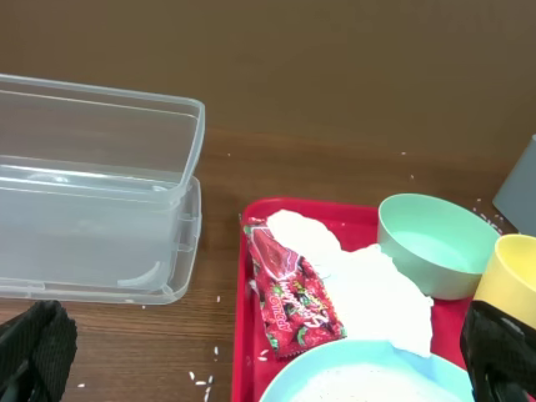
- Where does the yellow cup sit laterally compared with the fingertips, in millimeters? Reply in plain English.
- 169 mm right, more or less.
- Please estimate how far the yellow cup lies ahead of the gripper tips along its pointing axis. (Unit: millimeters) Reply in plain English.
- 135 mm ahead.
